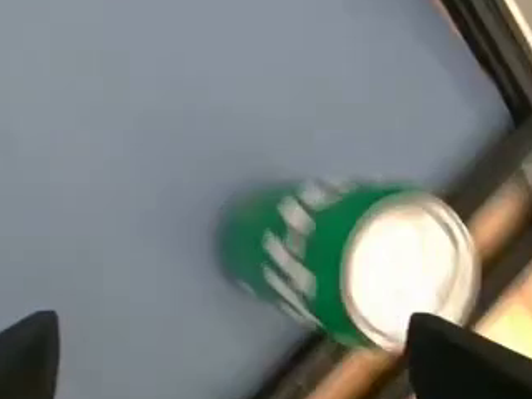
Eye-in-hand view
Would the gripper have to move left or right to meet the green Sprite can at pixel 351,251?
right

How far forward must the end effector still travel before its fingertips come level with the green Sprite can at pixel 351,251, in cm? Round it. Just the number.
5

